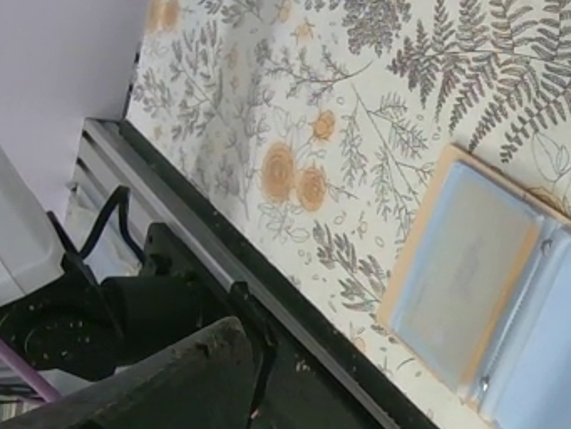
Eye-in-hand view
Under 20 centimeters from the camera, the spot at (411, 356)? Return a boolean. False
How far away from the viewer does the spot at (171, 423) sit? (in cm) 11
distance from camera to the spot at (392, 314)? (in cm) 38
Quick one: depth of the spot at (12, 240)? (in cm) 43
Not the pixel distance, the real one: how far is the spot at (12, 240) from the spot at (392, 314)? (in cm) 21
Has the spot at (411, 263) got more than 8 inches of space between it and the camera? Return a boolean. True
